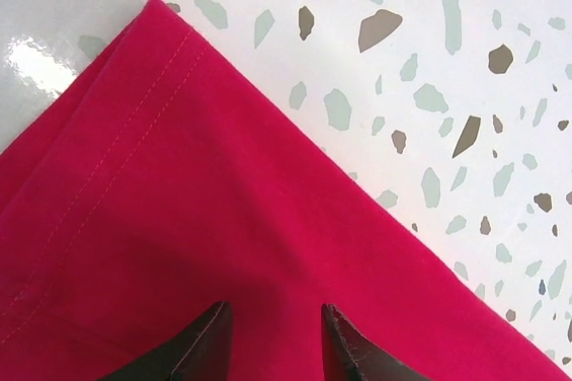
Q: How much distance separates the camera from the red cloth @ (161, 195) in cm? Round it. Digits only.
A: 14
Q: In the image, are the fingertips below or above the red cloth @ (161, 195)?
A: below
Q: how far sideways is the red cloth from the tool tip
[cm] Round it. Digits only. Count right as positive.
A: -4
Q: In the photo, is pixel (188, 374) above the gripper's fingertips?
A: no
